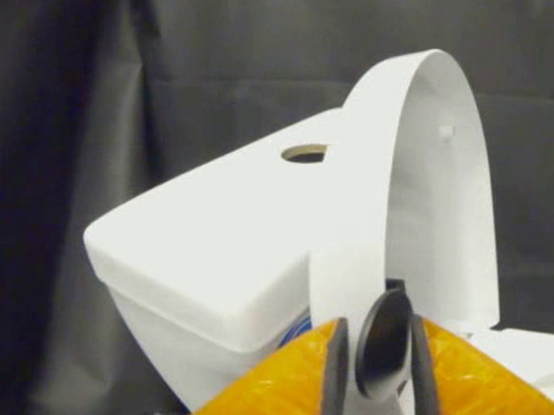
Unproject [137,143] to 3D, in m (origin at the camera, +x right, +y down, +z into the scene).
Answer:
(-0.201, -0.096, 0.542)

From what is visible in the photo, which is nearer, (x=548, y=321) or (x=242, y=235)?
(x=242, y=235)

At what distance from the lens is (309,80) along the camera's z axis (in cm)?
55.8

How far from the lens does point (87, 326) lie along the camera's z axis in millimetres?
429

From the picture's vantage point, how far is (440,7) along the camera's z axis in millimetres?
464

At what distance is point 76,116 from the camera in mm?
475

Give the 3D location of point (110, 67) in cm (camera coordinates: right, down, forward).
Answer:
(-24.9, -21.2, 50.6)

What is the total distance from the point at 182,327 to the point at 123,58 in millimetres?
486

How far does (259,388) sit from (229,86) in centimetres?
54.5

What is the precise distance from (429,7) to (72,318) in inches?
26.23

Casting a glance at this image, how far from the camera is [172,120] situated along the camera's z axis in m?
0.611

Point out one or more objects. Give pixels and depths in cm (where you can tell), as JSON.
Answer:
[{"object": "dark round knob", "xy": [384, 340]}, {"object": "white tank", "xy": [206, 255], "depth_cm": 17.8}]

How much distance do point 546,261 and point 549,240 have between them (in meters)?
0.053

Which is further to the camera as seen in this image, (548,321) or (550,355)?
(548,321)

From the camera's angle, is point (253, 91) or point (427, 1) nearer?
point (427, 1)

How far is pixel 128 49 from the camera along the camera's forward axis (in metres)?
0.518

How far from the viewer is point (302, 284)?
6.86 inches

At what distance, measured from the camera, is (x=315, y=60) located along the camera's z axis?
542 mm
